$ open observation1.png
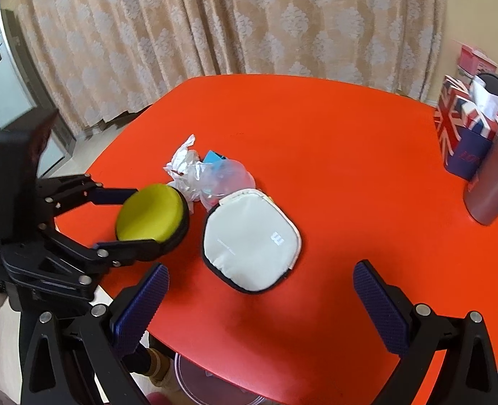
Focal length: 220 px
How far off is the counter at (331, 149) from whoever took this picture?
around 11.0 in
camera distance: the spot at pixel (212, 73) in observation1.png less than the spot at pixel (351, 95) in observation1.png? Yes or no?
no
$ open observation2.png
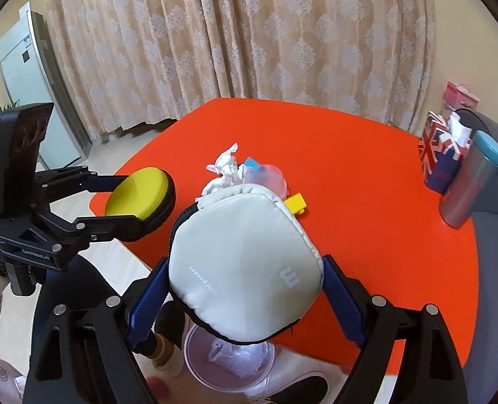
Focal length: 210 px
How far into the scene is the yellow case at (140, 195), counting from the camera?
around 6.4 in
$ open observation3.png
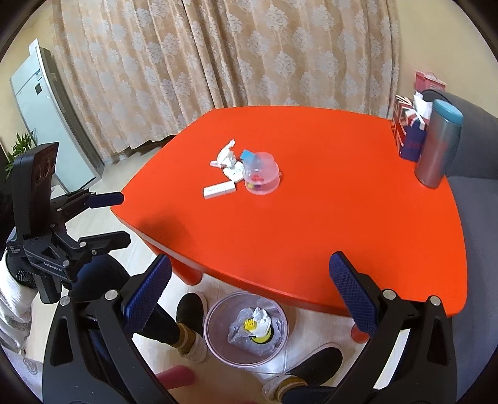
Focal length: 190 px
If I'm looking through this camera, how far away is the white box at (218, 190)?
around 12.9 in
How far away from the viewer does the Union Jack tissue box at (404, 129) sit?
around 10.7 in
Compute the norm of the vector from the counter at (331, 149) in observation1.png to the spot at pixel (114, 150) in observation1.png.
around 16.3 in
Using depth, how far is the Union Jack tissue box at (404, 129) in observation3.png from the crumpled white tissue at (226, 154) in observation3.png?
around 14.5 in
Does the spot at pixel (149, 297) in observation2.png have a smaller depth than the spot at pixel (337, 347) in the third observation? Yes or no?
yes
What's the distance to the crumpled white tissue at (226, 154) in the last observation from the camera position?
around 13.7 in
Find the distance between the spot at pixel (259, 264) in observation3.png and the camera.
around 9.1 in
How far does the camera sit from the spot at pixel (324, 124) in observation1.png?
around 12.4 in
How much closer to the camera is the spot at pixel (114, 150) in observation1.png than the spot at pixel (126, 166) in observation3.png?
49.3 in
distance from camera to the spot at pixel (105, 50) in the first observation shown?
around 36.2 in
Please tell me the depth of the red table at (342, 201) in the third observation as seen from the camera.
around 10.6 in
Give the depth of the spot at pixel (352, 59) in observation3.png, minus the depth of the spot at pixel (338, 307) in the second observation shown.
28.8 in
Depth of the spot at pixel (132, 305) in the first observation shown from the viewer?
around 2.9 in
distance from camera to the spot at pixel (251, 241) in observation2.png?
around 3.8 in
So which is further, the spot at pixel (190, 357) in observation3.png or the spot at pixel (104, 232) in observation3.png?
the spot at pixel (104, 232) in observation3.png
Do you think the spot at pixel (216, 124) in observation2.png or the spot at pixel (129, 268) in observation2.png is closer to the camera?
the spot at pixel (216, 124) in observation2.png
